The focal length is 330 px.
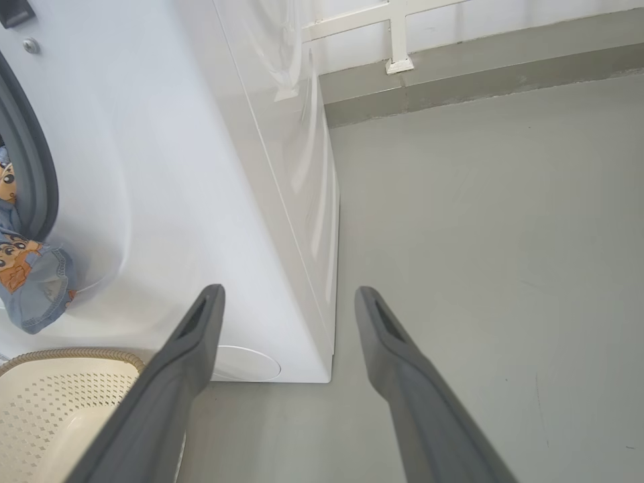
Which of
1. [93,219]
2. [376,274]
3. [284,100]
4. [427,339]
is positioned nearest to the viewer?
[93,219]

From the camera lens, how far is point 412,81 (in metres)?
0.881

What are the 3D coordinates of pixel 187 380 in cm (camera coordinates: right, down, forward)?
(-3.1, 3.2, 7.2)

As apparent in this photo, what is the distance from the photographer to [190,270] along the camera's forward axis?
0.870 feet

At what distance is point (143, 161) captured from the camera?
19.0 cm

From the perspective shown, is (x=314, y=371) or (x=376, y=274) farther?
(x=376, y=274)

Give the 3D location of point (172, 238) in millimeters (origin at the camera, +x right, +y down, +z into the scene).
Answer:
(-114, -2, 238)

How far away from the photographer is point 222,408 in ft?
1.428

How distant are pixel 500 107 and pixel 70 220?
93.7cm

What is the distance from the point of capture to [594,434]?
35.1 centimetres

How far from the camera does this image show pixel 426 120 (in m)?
0.885

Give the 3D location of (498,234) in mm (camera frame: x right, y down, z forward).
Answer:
(283, -11, 568)

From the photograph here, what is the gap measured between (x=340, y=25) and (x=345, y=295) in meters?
0.702

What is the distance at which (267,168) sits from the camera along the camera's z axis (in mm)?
245

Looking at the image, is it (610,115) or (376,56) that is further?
(376,56)

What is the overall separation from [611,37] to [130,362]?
1217 mm

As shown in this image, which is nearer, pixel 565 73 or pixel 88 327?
pixel 88 327

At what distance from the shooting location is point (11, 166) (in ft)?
0.751

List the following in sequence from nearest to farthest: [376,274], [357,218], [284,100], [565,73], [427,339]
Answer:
[284,100], [427,339], [376,274], [357,218], [565,73]

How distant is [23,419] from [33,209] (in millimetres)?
378

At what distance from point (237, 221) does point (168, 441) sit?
17.4 centimetres

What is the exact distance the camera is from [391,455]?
1.205ft

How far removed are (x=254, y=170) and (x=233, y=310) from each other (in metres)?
0.147
